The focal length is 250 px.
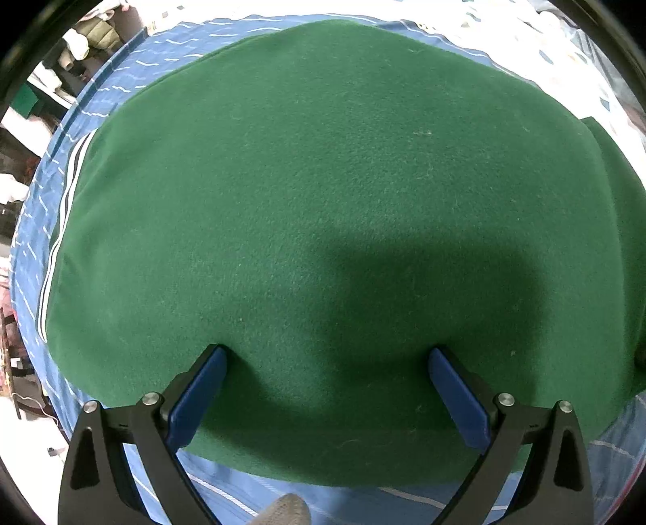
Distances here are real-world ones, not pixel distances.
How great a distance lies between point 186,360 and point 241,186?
9.6 cm

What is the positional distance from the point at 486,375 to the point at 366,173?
0.11 metres

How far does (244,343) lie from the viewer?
0.11m

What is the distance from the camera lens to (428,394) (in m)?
0.10

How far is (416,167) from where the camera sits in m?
0.10

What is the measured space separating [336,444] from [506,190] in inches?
6.01

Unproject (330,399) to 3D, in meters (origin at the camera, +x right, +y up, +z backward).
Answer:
(0.003, -0.057, -0.102)

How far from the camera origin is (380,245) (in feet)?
0.34

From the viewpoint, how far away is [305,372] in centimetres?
10.5

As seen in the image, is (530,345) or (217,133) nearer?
(530,345)

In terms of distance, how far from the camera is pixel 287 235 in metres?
0.11

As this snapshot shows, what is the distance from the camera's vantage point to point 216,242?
0.379 feet

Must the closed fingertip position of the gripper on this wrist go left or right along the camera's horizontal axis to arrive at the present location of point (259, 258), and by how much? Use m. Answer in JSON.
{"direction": "left", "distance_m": 0.030}

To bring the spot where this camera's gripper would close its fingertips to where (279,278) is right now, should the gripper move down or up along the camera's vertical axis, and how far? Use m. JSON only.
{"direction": "up", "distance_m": 0.032}

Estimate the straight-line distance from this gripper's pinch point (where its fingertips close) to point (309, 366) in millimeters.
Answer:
27

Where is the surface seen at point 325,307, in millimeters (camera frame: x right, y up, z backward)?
(1, -15, -106)

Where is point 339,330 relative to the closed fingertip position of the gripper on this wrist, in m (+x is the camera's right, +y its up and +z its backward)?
(0.007, 0.010, 0.026)

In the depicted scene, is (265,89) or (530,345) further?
(265,89)

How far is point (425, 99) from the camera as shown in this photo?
0.11m

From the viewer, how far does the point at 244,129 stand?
0.12m

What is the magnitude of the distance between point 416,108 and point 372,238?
8.0 cm

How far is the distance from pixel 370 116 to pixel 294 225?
7.1 cm

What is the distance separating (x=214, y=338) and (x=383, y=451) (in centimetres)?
10.1

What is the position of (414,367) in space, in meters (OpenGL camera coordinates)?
(0.040, -0.041, -0.099)
